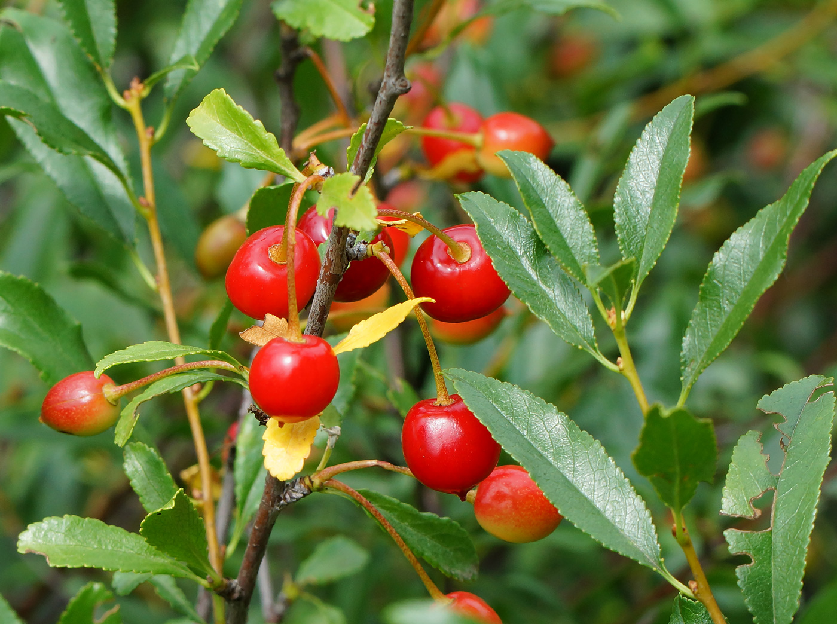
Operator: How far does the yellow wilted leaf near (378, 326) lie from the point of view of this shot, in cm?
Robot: approximately 14.8 cm
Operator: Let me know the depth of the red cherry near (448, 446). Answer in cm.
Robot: approximately 15.3 cm
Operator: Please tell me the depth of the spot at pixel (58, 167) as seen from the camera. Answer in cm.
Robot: approximately 21.2 cm
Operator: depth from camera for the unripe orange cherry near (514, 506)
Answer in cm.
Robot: approximately 16.1 cm
